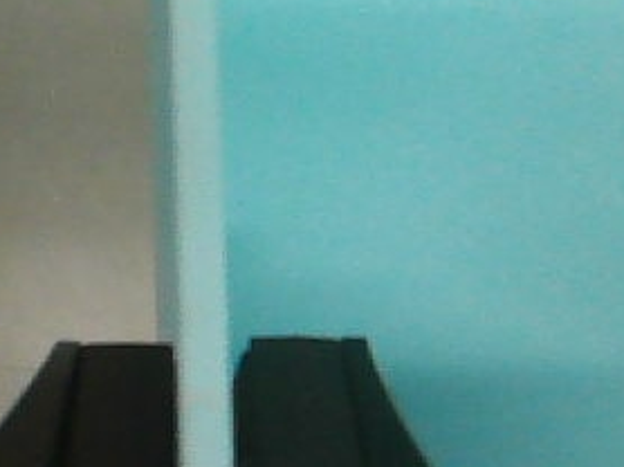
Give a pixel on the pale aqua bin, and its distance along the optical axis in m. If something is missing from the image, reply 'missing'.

<553, 167>, 0.210 m

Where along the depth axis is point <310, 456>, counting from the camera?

Somewhere near 0.092 m.

